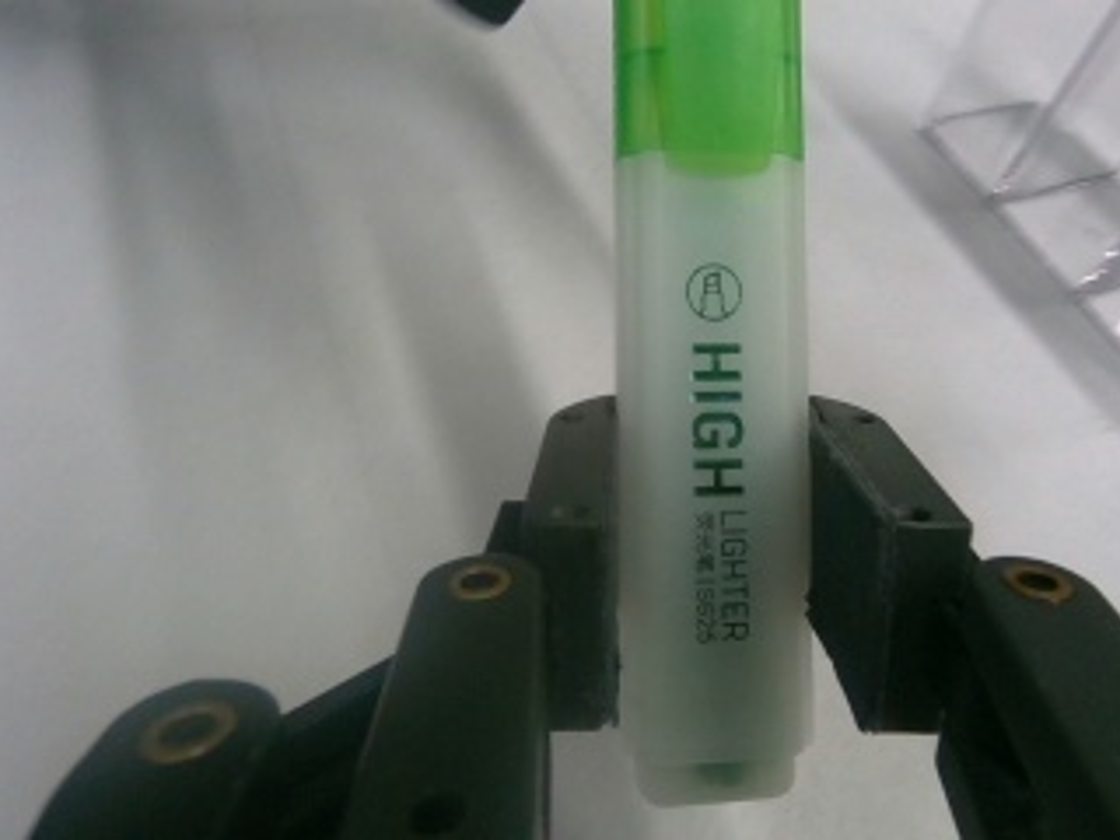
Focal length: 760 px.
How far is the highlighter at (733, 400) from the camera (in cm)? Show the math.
Real span ≈ 2.2 cm
Opposite edges: (619, 402), (808, 400)
Apparent span = √((808 - 619)² + (402 - 400)²) = 189 px
Depth = focal length × real span / apparent span = 760 × 2.2 / 189 = 8.8 cm
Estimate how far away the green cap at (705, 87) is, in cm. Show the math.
Real span ≈ 2.1 cm
Opposite edges: (617, 87), (799, 87)
Apparent span = 799 - 617 = 182 px
Depth = focal length × real span / apparent span = 760 × 2.1 / 182 = 8.8 cm
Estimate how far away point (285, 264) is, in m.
0.194
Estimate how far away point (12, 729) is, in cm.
13.1
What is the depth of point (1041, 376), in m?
0.207
